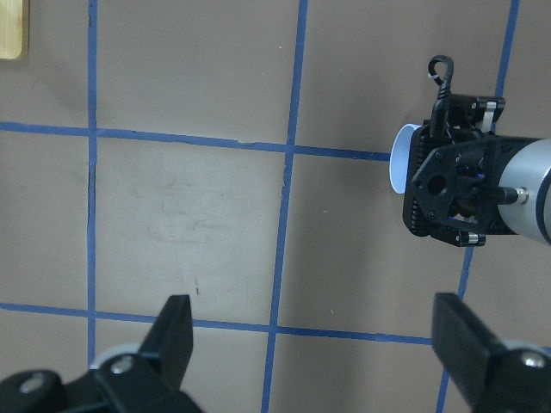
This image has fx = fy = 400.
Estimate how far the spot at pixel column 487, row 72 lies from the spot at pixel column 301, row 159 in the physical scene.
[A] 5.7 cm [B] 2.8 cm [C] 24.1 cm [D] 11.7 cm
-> C
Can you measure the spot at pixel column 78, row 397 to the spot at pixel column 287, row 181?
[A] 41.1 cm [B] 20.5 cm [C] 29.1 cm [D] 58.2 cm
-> A
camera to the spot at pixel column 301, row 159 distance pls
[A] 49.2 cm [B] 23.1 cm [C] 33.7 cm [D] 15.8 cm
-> A
